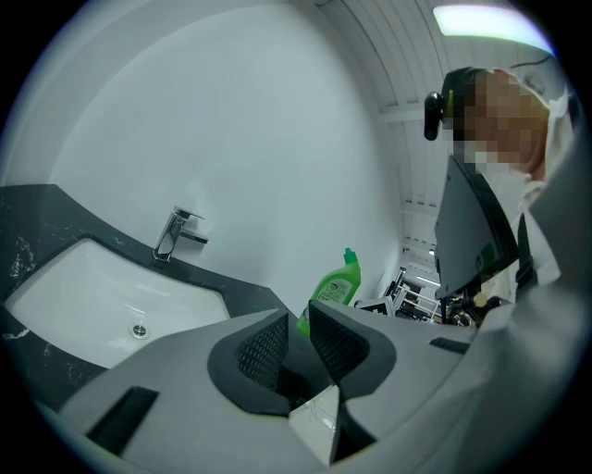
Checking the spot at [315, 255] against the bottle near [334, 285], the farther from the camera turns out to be the spot at [315, 255].
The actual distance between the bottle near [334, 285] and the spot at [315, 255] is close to 58.4 centimeters.
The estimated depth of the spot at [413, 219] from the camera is 252.1 centimeters.
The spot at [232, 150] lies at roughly 43.0 centimeters from the camera.
